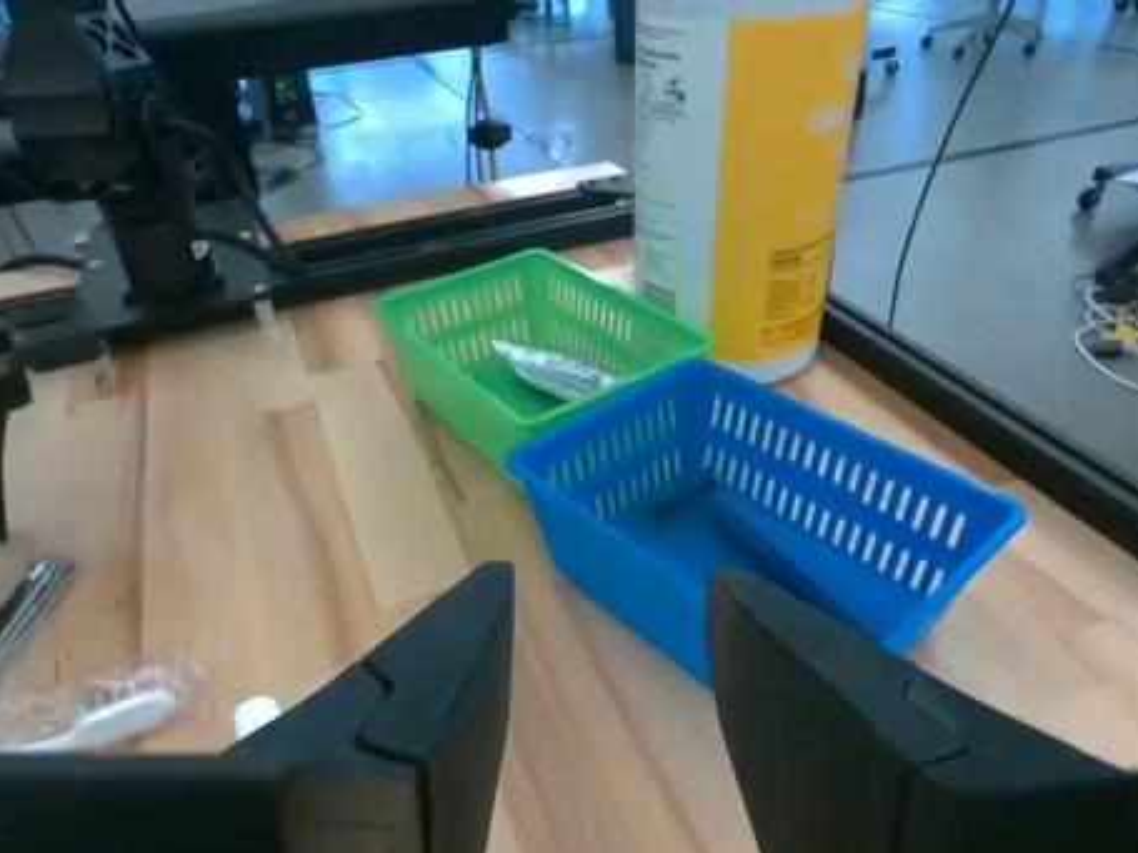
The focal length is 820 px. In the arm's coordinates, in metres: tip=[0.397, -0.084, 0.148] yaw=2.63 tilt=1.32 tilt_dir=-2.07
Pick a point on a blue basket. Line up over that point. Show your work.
Blue basket: at (769, 526)
Going straight down, the gripper lands: below the image
Offset right in the image ~ 0.076 m
Offset up in the image ~ 0.194 m
Image right, in the arm's axes = (cos(yaw), sin(yaw)) = (cos(2.63), sin(2.63)) = (-0.872, 0.490)
Image up, in the arm's axes = (-sin(yaw), cos(yaw)) = (-0.490, -0.872)
Move = offset right * image right + offset up * image up = 0.076 * (-0.872, 0.490) + 0.194 * (-0.490, -0.872) = (-0.161, -0.132) m
Target = tip + move = (0.397, -0.084) + (-0.161, -0.132) = (0.236, -0.216) m
Distance to move = sqrt((-0.161)**2 + (-0.132)**2) = 0.208 m
Lined up before moving (within 0.02 m)? 0.208 >= 0.02, so no
